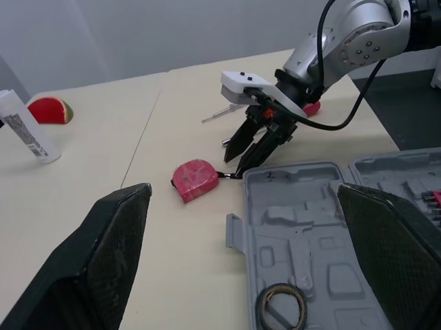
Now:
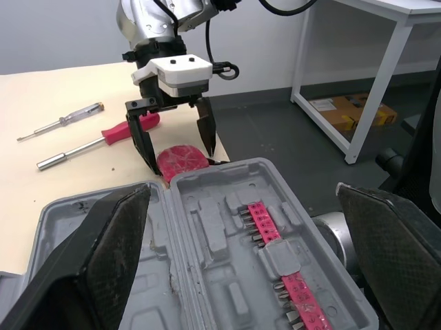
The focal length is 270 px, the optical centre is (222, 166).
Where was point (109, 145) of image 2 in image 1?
hidden
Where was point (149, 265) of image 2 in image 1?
[335, 230]
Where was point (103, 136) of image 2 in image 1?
hidden
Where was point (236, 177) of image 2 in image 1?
[413, 164]
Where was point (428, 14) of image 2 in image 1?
out of view
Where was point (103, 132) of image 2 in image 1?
hidden
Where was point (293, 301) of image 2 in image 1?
out of view
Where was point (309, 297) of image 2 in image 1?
out of view
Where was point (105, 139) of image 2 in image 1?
hidden
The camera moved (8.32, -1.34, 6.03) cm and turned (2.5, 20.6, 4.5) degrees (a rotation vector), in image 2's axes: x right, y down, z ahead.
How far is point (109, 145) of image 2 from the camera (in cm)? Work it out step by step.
Match in image 1: hidden, so can't triangulate
Depth ≈ 36.7 cm
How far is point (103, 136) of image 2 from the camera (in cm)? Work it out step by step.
Match in image 1: hidden, so can't triangulate
Depth ≈ 36.4 cm
